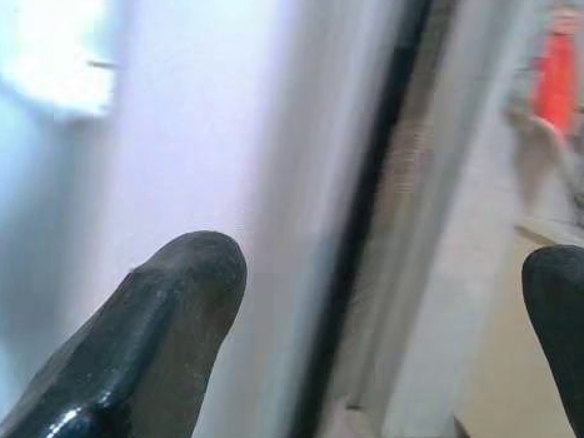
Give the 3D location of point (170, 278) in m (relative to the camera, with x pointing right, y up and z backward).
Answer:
(-0.018, -0.009, -0.076)

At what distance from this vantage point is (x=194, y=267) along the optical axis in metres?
0.08

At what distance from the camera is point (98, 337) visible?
65 millimetres

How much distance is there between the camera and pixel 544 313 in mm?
91

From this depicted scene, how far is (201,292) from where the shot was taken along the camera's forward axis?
0.08m

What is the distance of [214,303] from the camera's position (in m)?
0.09

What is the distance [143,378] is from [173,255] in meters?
0.03

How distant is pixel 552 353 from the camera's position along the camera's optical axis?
0.291ft

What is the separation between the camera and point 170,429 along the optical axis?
72 mm

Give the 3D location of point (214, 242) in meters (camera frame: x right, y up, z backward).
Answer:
(-0.014, -0.004, -0.098)

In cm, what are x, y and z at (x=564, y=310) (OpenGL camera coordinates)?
(4.7, -1.6, -8.3)

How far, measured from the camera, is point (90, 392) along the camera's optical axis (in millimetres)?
59

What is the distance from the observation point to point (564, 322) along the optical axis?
0.273ft
